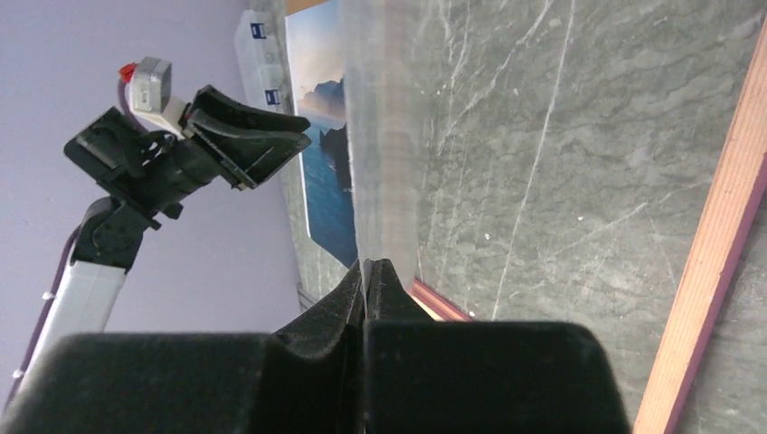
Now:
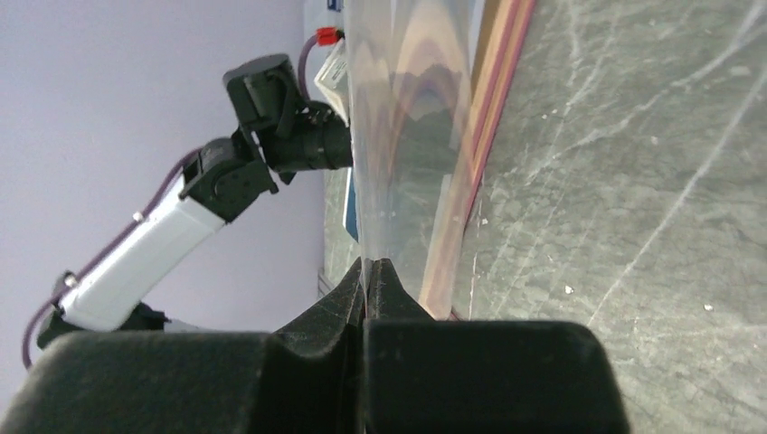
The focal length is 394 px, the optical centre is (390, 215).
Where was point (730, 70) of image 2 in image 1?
[549, 23]
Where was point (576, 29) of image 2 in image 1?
[444, 13]
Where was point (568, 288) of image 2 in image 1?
[487, 235]
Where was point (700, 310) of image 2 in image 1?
[576, 222]
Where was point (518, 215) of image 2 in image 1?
[438, 183]
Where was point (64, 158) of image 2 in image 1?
[25, 221]
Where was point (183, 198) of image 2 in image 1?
moved
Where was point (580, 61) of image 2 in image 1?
[452, 40]
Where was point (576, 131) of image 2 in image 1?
[463, 99]
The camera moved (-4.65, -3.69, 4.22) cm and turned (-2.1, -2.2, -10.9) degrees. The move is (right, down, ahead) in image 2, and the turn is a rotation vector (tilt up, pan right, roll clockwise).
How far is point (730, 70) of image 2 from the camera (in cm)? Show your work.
Same point in image 1: (549, 23)
Lens distortion: small
With the camera's turn undone = (549, 23) rotated by (2.1, 2.2, 10.9) degrees = (606, 38)
Parallax in x = 606 - 730 = -124 px
Pixels from centre = 606 - 390 = 216 px
Depth = (focal length * move right - pixels from centre * move ahead) / parallax = (394 * (-4.65) - 216 * 4.22) / (-124) = (-1832.1 - 911.52) / (-124) = -2743.62 / (-124) = 22.1 cm
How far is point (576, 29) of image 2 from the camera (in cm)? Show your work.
Same point in image 1: (444, 13)
Lens distortion: small
With the camera's turn undone = (444, 13) rotated by (2.1, 2.2, 10.9) degrees = (500, 9)
Parallax in x = 500 - 576 = -76 px
Pixels from centre = 500 - 390 = 110 px
Depth = (focal length * move right - pixels from centre * move ahead) / parallax = (394 * (-4.65) - 110 * 4.22) / (-76) = (-1832.1 - 464.2) / (-76) = -2296.3 / (-76) = 30.2 cm
